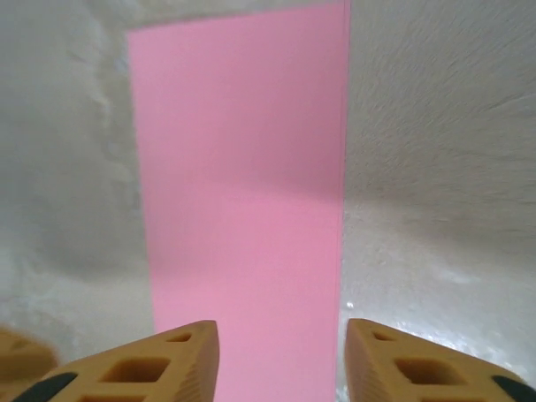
What advance is still needed to bring the fingertips level with the pink paper seen at (x=241, y=96)? [m] 0.074
Test item: indicate whether the pink paper seen at (x=241, y=96) is located left or right of the gripper. left
